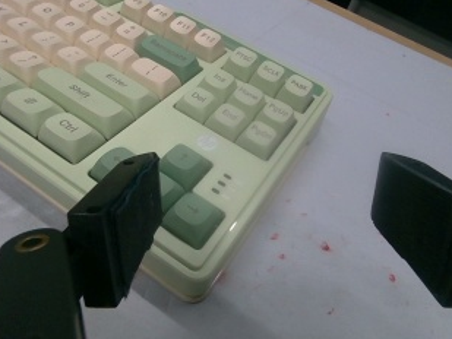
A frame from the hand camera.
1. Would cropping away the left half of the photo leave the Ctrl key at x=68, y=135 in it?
No
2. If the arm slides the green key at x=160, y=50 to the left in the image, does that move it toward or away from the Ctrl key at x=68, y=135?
Toward
